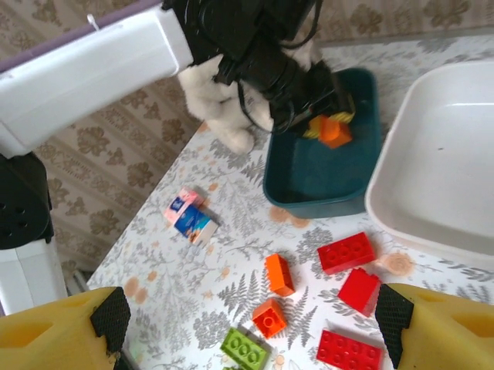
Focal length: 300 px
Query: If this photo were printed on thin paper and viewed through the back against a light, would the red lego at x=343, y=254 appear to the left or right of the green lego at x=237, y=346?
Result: left
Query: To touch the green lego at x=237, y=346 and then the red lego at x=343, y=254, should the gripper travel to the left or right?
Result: right
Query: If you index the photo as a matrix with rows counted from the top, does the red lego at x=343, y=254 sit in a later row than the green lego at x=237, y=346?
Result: no
